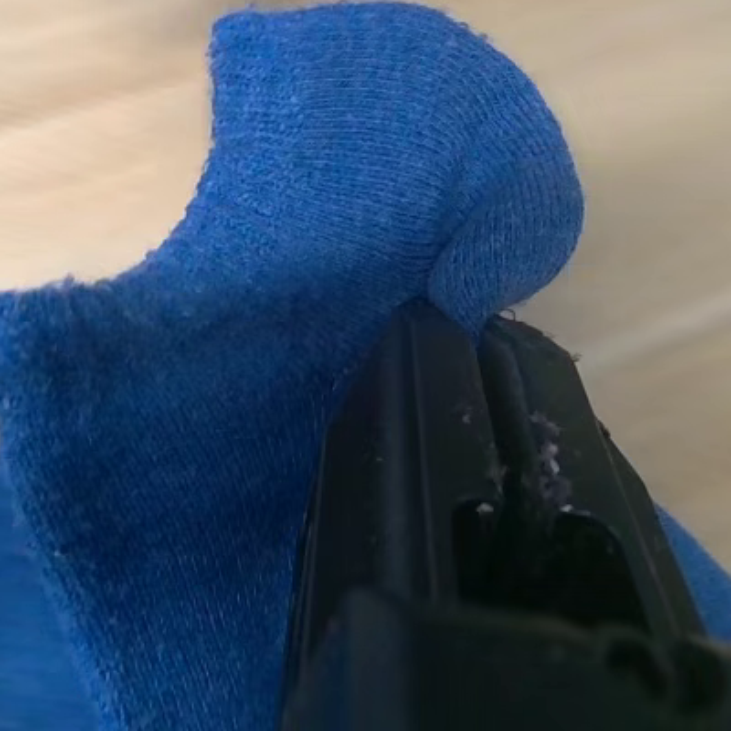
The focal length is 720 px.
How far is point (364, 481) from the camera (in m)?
0.065
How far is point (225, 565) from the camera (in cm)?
8.0
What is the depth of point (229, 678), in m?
0.077
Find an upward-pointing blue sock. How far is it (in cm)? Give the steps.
Pixel: (388, 169)
Edge pixels: (62, 612), (440, 15)
Apparent size = √((440 - 62)² + (612 - 15)²) = 707 px
Actual size ≈ 8.7 cm
Depth = focal length · actual size / apparent size = 720 · 8.7 / 707 = 8.9 cm
